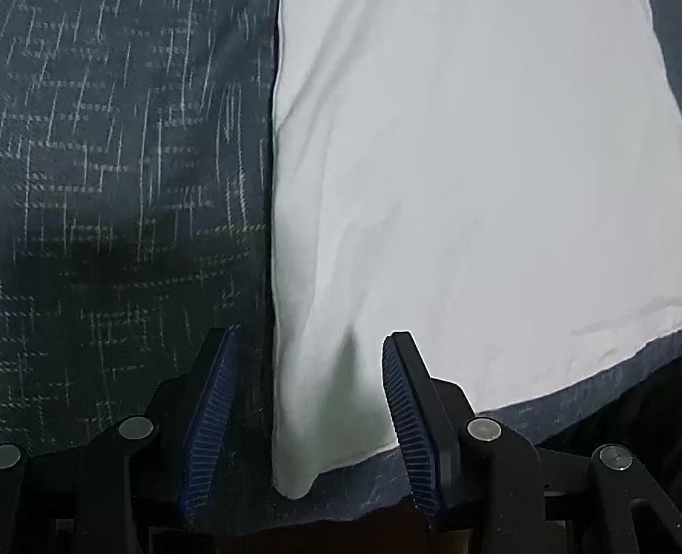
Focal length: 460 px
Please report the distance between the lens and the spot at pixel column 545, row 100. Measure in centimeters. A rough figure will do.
Looking through the camera, the spot at pixel column 545, row 100 is about 24 cm away.
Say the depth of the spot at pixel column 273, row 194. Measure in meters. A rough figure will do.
The camera is separated from the spot at pixel column 273, row 194 by 0.15 m.
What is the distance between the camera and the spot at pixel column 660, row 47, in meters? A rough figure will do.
Measured from the camera, the spot at pixel column 660, row 47 is 0.40 m away.
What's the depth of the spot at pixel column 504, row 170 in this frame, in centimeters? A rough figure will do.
From where the picture was taken, the spot at pixel column 504, row 170 is about 22 cm away.
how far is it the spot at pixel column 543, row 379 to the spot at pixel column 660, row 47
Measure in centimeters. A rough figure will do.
Measured point to point, the spot at pixel column 543, row 379 and the spot at pixel column 660, row 47 are 45 cm apart.
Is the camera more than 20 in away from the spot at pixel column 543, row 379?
nope
